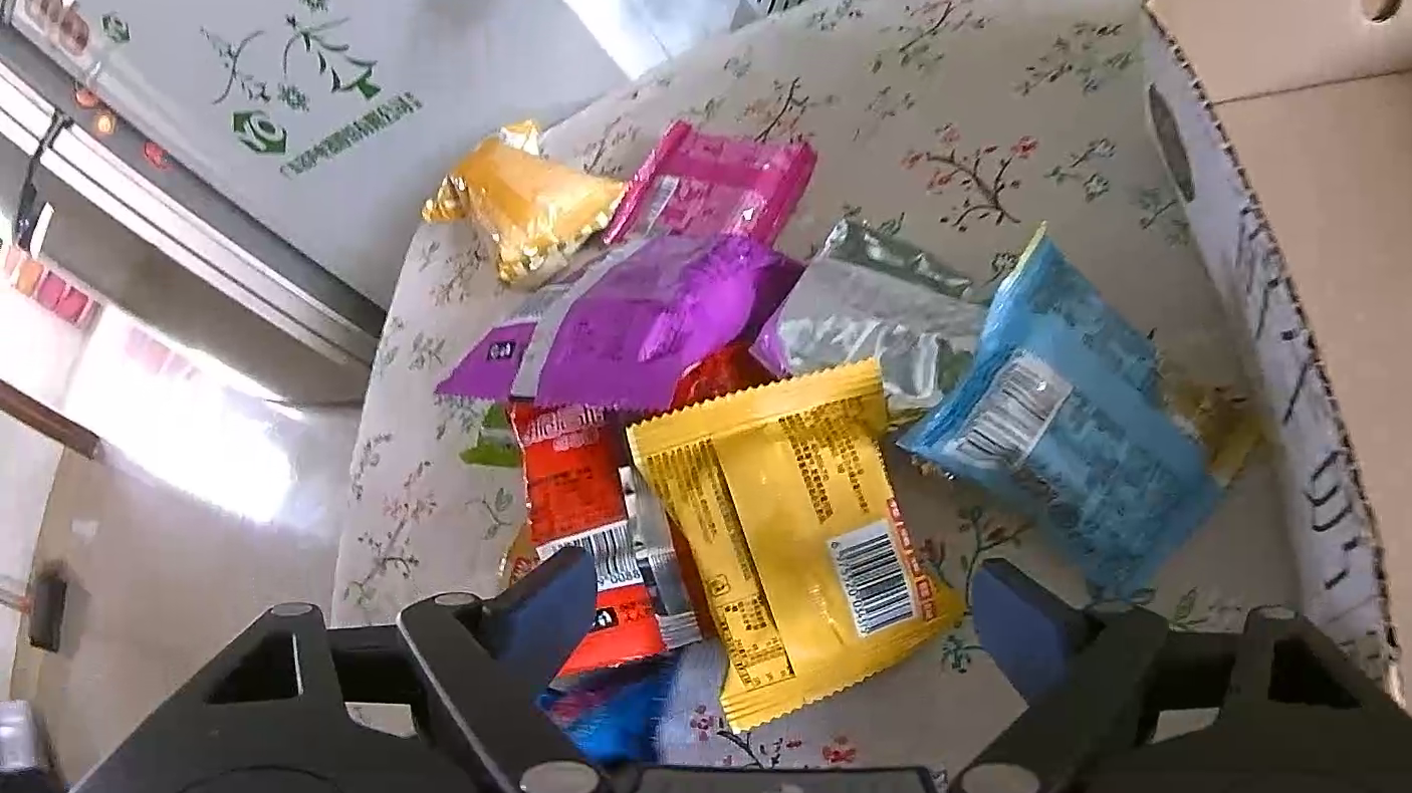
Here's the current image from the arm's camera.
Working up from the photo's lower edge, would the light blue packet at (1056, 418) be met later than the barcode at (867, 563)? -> yes
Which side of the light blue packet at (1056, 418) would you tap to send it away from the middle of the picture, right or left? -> left
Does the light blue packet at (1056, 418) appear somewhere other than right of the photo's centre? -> no
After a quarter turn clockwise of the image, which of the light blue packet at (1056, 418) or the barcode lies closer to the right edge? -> the light blue packet
